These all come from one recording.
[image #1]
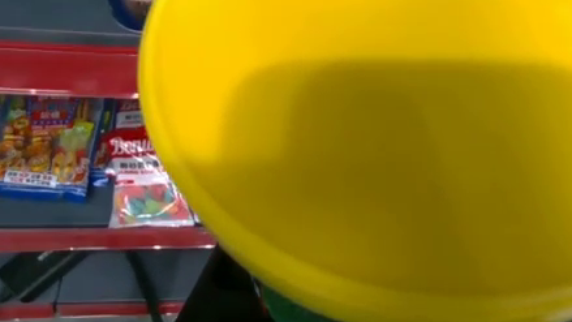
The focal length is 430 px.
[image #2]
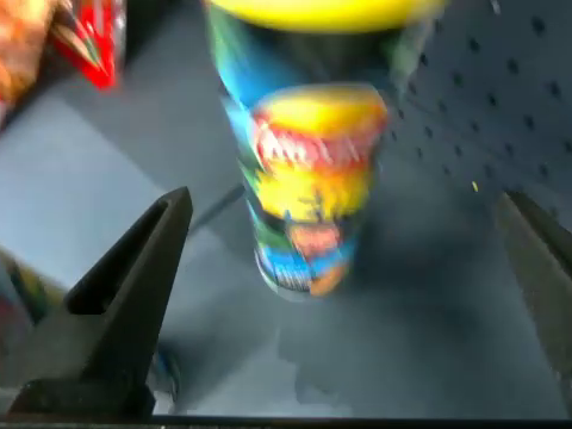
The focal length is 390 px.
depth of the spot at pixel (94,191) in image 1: 71.0 cm
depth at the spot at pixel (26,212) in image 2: 29.5 cm
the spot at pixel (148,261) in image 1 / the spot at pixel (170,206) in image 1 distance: 43.1 cm
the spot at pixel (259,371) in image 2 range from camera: 23.9 cm
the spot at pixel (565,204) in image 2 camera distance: 25.6 cm
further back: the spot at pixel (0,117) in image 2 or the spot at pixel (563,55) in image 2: the spot at pixel (0,117) in image 2
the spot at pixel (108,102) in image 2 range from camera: 33.9 cm
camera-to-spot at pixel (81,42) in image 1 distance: 34.3 cm
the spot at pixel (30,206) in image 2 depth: 29.8 cm
